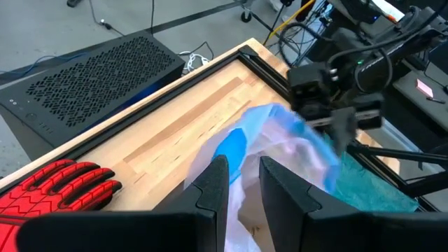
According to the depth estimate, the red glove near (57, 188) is 13.9 inches from the camera.
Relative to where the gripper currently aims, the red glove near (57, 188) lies 10.9 inches left and 6.1 inches down.
